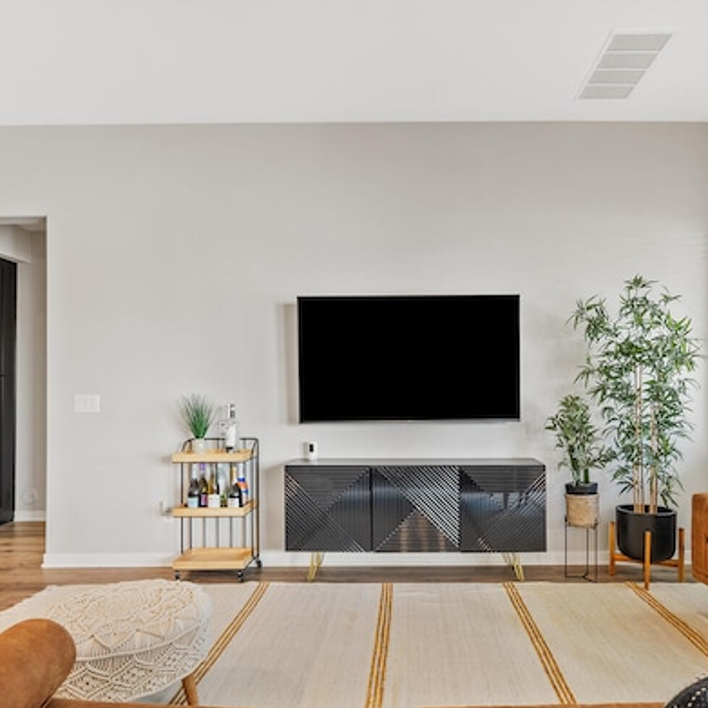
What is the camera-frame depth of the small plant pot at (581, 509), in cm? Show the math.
Edge pixels: (582, 494), (582, 528)
Real span across the line of sight ≈ 20.4 cm
Span in pixels = 528 - 494 = 34 px
Focal length ≈ 640 px
Depth = focal length · real span / span in pixels = 640 · 20.4 / 34 = 384.0 cm
